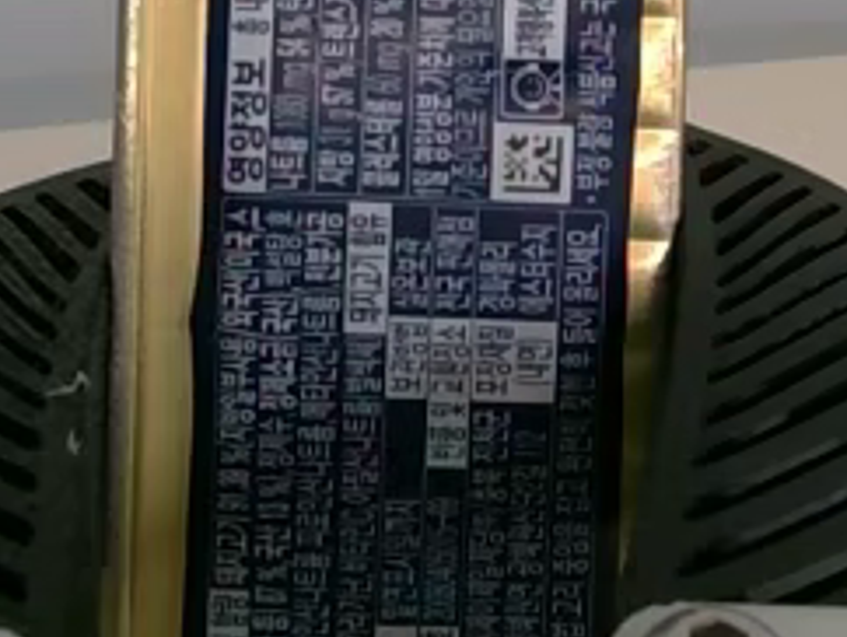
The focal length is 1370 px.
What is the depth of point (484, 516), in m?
0.111
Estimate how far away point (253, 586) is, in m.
0.110
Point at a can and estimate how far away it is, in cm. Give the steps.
Position in the image: (400, 8)
Edge pixels: (113, 264), (662, 285)
Apparent size = sqrt((662 - 113)^2 + (285 - 264)^2) = 549 px
Actual size: about 4.4 cm
Depth = focal length * actual size / apparent size = 1370 * 4.4 / 549 = 11.0 cm
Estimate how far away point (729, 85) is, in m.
0.494
